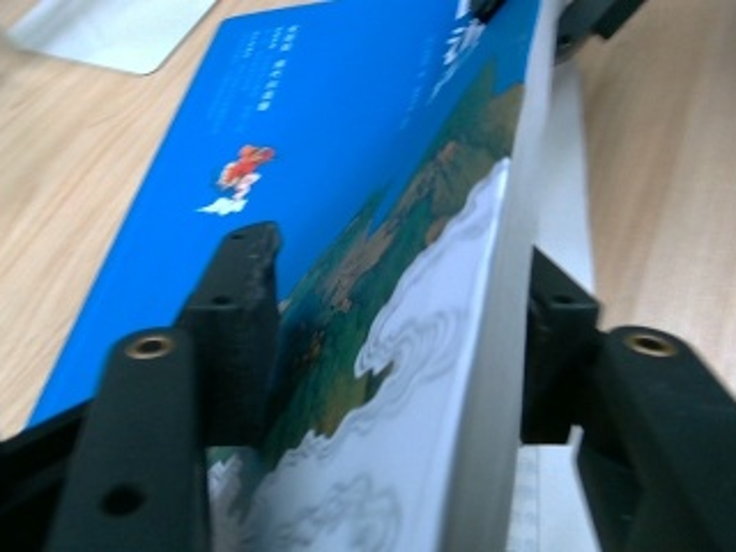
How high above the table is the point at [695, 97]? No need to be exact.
Its height is 0 mm.
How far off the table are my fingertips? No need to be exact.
I'd estimate 71 mm.
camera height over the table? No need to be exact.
The camera is at 168 mm.
